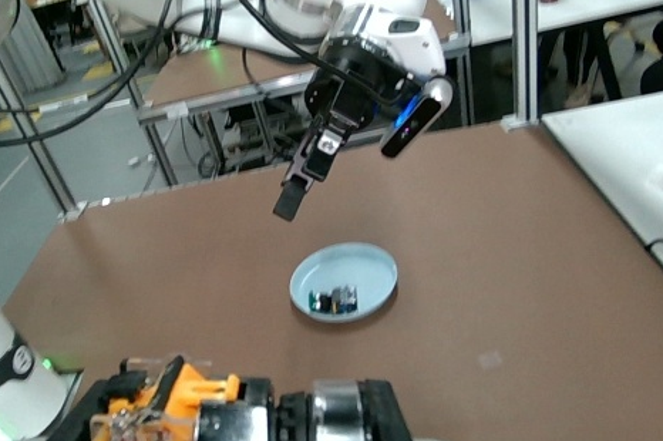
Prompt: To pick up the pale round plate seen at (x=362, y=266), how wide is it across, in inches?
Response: 7.1

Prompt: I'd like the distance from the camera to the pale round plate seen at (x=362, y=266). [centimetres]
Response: 97.8

